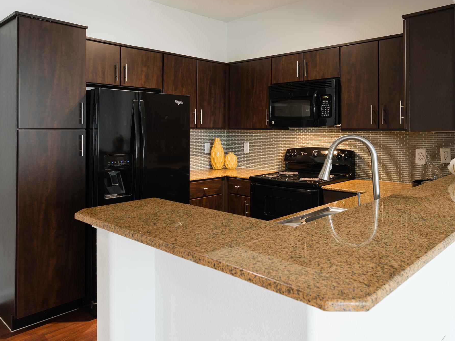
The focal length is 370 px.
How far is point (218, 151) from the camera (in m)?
4.320
